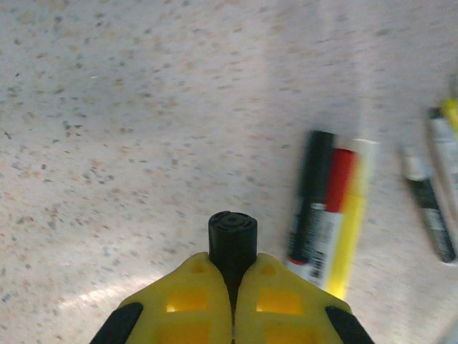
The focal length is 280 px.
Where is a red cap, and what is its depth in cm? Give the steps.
Pixel: (344, 158)
Edge pixels: (330, 211), (346, 150)
Size in the image = √((346 - 330)² + (211 - 150)²) = 63 px
Actual size ≈ 3.8 cm
Depth = focal length · actual size / size in the image = 280 · 3.8 / 63 = 16.9 cm
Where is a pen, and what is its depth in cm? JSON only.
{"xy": [418, 180], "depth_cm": 20.6}
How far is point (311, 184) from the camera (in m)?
0.162
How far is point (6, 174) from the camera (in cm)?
11.5
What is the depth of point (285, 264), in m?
0.187
